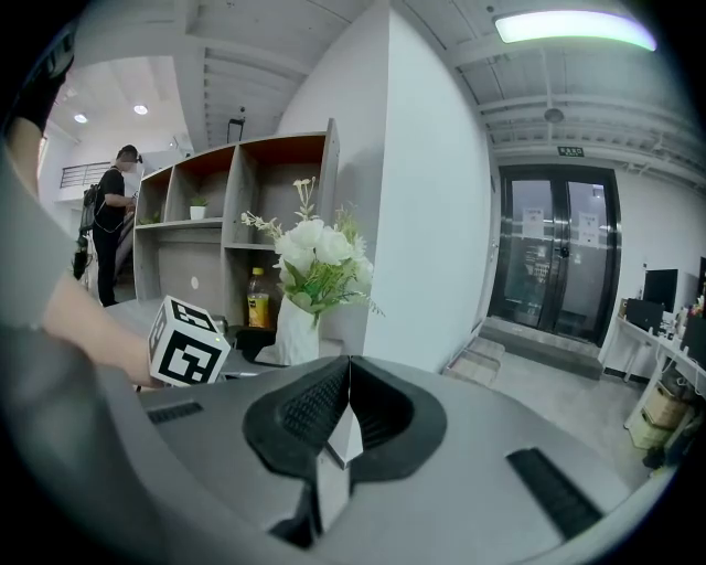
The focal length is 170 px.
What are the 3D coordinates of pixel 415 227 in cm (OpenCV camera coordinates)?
(18.9, -15.6, 48.3)

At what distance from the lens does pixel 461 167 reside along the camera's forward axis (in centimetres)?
68.0

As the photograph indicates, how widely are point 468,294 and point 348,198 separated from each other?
1010 millimetres

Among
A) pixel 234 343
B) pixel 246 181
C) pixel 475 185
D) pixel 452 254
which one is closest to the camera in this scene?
pixel 234 343

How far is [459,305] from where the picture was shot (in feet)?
2.98

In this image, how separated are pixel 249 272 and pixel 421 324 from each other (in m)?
0.66

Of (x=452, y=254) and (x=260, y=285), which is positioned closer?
(x=260, y=285)

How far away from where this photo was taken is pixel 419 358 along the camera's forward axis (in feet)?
2.26

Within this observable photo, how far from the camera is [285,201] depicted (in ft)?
1.53

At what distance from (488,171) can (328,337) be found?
1.80 m

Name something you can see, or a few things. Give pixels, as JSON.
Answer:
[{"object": "person", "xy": [111, 232]}]

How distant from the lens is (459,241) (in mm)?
741

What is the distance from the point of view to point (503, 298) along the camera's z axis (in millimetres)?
1941

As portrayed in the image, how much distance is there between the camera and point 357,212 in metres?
0.44

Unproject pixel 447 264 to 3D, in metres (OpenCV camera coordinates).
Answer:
(0.415, -0.063, 0.681)

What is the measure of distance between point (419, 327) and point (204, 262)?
0.87 metres

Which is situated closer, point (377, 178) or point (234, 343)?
point (234, 343)

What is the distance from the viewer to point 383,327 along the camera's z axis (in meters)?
0.48
